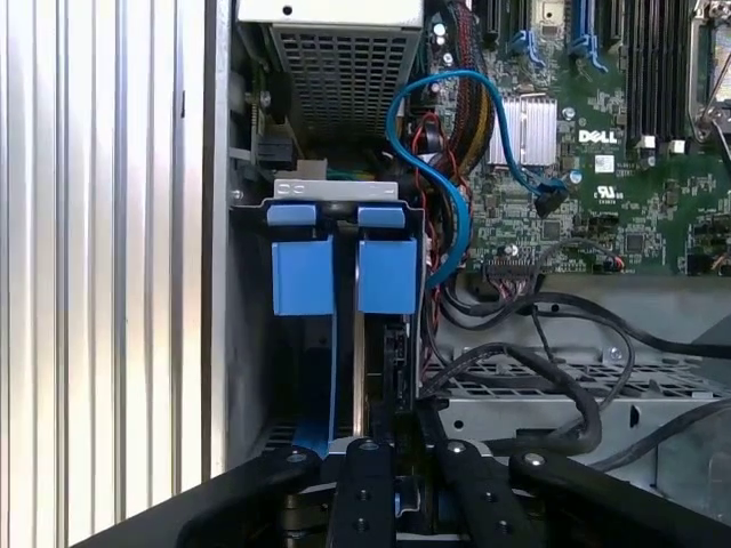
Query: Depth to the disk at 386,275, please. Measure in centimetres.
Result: 16.3
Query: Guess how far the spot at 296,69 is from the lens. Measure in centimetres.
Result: 18.4
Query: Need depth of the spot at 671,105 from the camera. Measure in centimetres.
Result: 30.3
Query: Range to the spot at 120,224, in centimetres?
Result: 29.8
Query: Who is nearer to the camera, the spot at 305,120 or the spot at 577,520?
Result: spot at 577,520
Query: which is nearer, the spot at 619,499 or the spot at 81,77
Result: spot at 619,499
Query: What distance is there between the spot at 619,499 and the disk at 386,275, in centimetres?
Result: 9.9
